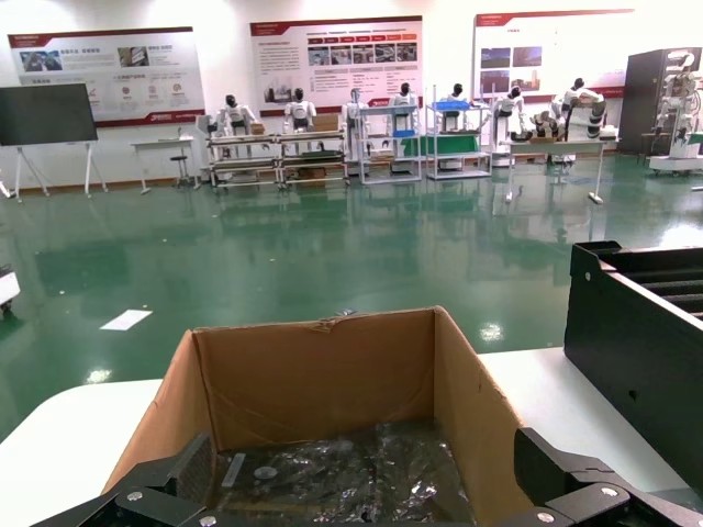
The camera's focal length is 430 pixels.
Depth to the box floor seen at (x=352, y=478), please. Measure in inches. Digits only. 15.5
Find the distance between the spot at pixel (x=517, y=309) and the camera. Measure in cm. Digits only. 243.3
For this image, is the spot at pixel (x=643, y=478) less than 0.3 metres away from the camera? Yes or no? no
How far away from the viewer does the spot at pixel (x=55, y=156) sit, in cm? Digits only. 609.8
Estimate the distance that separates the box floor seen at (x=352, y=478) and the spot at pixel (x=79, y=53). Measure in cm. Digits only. 719.7
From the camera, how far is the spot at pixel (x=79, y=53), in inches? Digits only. 228.2
